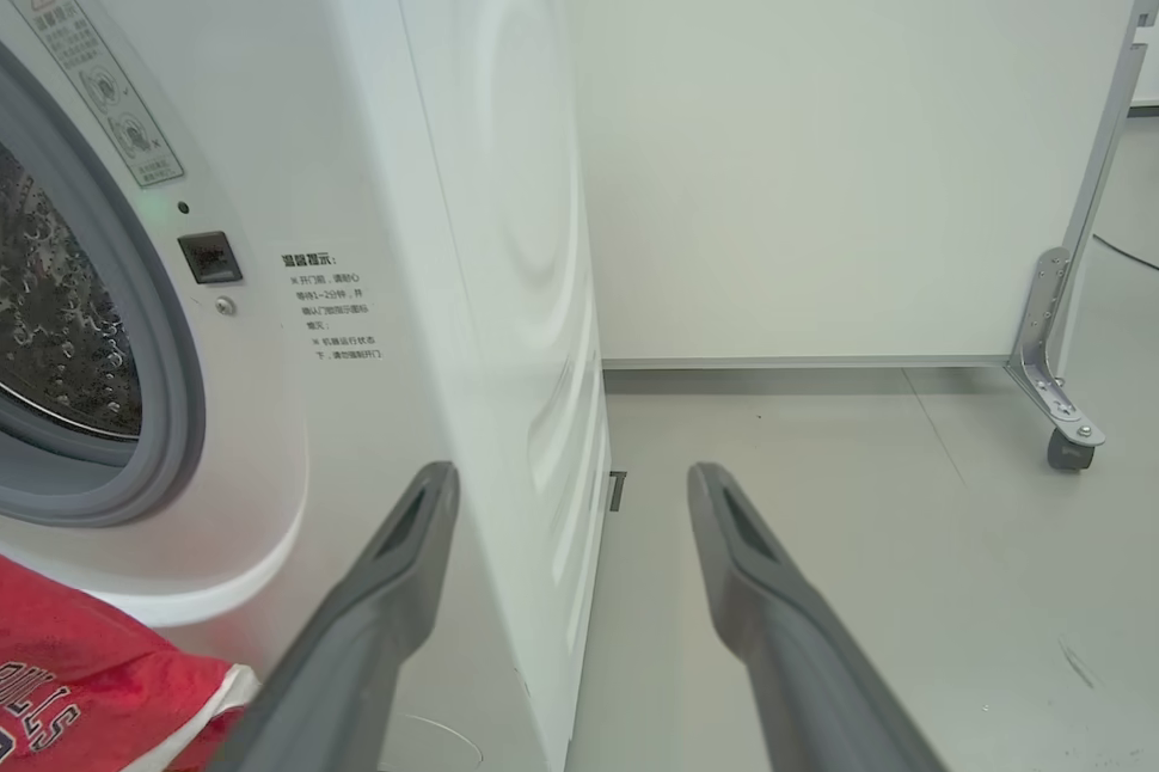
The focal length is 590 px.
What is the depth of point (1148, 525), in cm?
64.5
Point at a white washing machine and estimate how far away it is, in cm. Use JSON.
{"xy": [185, 227], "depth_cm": 24.6}
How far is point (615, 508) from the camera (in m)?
0.799
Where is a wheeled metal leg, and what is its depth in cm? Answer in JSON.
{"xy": [1078, 436], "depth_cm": 69.6}
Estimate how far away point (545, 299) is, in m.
0.449
